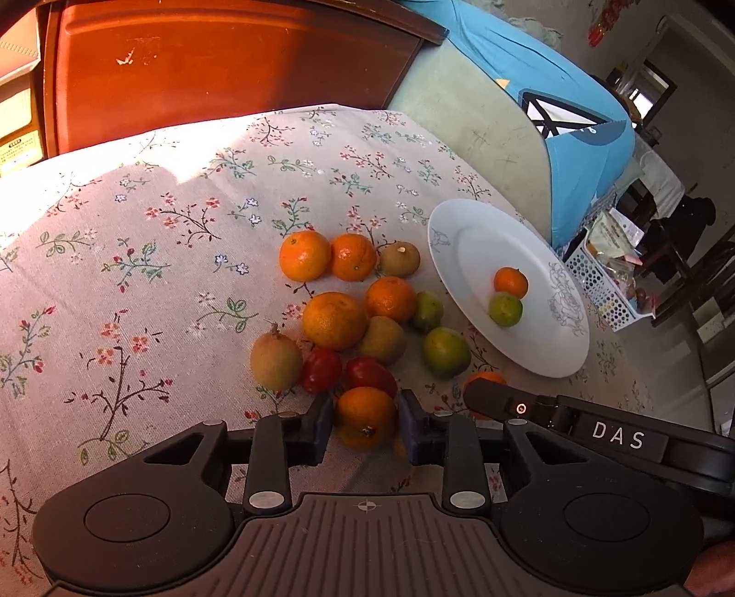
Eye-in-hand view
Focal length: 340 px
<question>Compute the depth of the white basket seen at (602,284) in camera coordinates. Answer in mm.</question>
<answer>Maybe 1062 millimetres.</answer>
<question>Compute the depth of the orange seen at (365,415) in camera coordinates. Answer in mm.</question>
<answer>Maybe 148 millimetres.</answer>
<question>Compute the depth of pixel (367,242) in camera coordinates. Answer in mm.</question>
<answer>Maybe 220 millimetres.</answer>
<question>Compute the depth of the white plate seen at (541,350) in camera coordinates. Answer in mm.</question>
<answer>Maybe 270 millimetres.</answer>
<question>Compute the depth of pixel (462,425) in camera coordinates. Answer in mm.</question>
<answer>Maybe 95 millimetres.</answer>
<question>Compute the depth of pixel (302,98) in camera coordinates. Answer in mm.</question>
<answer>Maybe 343 millimetres.</answer>
